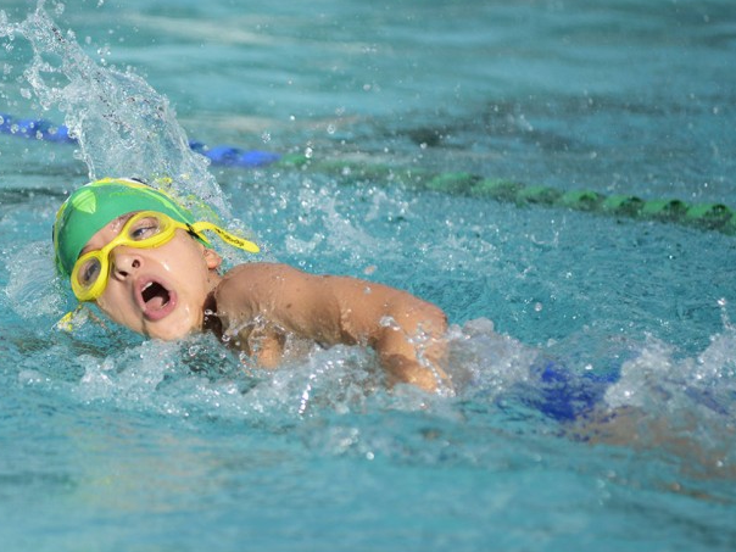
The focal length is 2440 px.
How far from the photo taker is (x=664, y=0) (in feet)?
49.4

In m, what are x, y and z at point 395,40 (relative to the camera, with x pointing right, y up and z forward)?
(0.16, 1.36, 14.07)

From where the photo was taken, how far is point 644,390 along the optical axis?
4680 mm

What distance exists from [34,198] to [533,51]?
4.89 m

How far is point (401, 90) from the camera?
41.8 ft

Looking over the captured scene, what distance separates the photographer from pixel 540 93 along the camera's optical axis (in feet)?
40.9

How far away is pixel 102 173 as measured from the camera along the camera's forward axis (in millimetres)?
8153

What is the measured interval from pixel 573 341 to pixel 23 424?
1.50m

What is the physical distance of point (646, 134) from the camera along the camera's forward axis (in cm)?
1106

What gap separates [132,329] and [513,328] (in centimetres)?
139

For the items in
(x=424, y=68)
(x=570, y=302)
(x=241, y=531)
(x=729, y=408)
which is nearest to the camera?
(x=241, y=531)

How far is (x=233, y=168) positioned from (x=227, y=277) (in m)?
5.10

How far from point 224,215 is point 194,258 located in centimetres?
236

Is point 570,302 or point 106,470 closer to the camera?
point 106,470

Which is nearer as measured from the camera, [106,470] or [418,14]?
[106,470]

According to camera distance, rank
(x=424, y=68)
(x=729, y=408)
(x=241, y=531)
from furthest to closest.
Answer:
(x=424, y=68) → (x=729, y=408) → (x=241, y=531)

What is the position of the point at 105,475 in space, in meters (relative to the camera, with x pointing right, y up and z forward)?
(-0.44, -0.33, 4.06)

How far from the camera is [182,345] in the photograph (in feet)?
17.9

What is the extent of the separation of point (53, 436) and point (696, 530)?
1.49m

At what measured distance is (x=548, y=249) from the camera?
7.91m

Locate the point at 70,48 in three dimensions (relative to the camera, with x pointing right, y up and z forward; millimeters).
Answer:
(-1026, 784, 8369)

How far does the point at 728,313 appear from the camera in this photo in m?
6.56
